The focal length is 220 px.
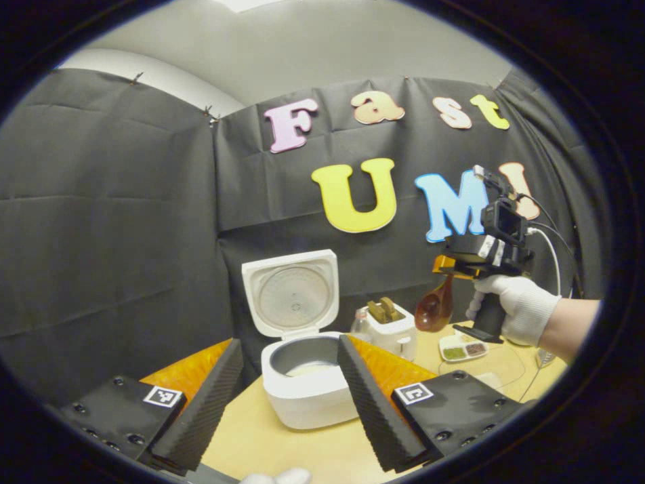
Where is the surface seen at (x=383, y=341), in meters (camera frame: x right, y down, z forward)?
(0.185, 0.319, 0.544)

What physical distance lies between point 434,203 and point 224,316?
1146 millimetres

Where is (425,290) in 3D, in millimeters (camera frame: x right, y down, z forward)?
(469, 237, 869)

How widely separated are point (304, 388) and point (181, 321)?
2.238 ft

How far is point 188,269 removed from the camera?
0.815 meters

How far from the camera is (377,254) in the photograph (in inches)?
35.50

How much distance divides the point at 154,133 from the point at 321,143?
838 millimetres

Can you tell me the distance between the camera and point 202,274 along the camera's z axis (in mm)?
882

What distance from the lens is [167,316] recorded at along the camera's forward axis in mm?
661

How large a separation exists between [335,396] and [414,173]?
938mm

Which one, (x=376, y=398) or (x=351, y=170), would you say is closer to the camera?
(x=376, y=398)

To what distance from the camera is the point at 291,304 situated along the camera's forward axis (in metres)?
0.612

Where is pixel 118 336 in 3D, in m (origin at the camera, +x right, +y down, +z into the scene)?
(-0.696, 0.388, 0.431)

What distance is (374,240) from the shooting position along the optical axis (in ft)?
2.959

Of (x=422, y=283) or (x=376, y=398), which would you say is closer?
(x=376, y=398)

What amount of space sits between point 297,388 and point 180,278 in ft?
2.385

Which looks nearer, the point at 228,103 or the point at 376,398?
the point at 376,398

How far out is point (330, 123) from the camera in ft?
3.093

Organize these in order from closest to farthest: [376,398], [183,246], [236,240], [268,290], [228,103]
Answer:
1. [376,398]
2. [268,290]
3. [183,246]
4. [236,240]
5. [228,103]

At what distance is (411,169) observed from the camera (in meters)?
0.856

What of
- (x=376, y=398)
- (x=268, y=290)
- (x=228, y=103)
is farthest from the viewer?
(x=228, y=103)

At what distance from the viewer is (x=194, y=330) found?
760 mm

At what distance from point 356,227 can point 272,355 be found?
25.21 inches
